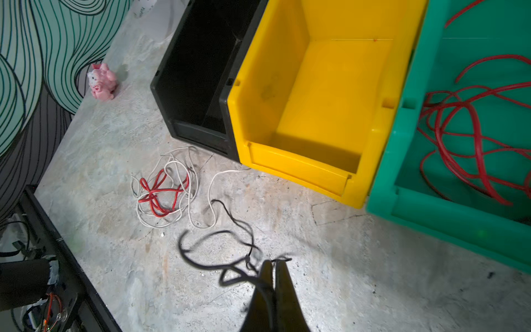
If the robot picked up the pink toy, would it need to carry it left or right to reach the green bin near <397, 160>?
Right.
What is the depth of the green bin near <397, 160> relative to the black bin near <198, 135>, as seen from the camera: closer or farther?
Closer.
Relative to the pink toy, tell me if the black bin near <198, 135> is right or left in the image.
Right.
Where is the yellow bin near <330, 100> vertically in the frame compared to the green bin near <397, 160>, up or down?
Up.
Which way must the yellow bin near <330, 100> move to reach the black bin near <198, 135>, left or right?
Left.
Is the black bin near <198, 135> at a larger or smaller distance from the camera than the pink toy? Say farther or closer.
Closer.
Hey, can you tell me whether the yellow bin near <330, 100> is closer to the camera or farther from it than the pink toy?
Closer.
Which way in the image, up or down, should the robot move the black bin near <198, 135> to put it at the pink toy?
Up.
